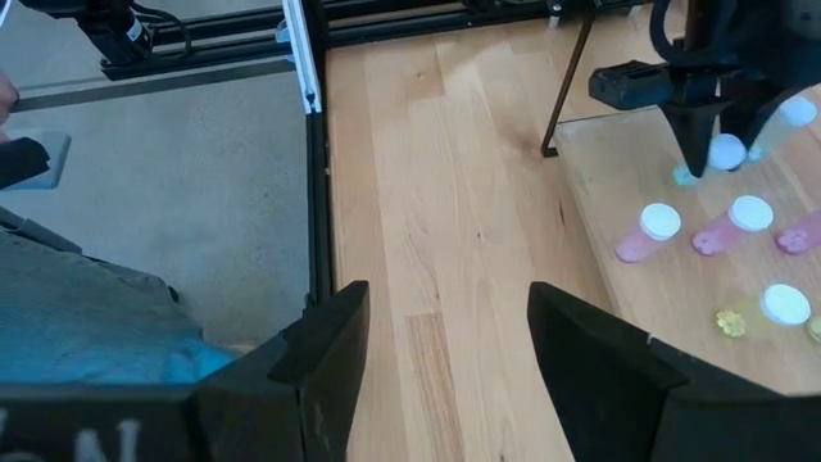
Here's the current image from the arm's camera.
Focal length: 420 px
Aligning the fingers with the small pale yellowish bottle at [774, 312], as seen in the wrist camera, takes a vertical move of 9.0 cm down.
In the left-right direction, the small pale yellowish bottle at [774, 312] is displaced from the claw by 22.8 cm right.
Lining my fingers up with the white cap at [751, 211] takes a sideways move of 23.8 cm right.
The white cap at [751, 211] lies ahead of the gripper tips, along the gripper axis, by 19.3 cm.
From the viewpoint of this photo, the small pale yellowish bottle at [774, 312] is 27.1 cm away.
